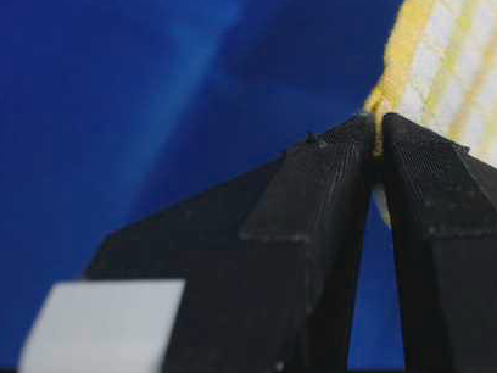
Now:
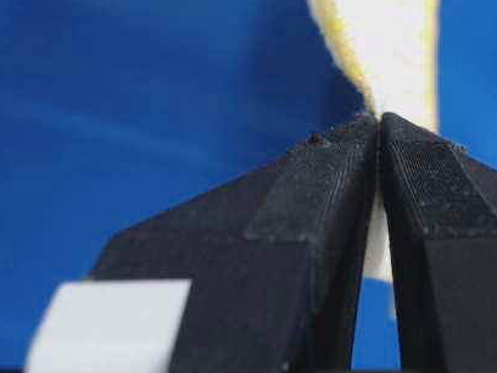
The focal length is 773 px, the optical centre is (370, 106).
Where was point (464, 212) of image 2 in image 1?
on the gripper
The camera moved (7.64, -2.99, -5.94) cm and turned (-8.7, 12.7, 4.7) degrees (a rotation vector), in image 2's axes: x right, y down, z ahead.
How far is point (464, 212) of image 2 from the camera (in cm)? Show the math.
In image 1: it moves with the camera, so can't triangulate
Depth ≈ 9.0 cm
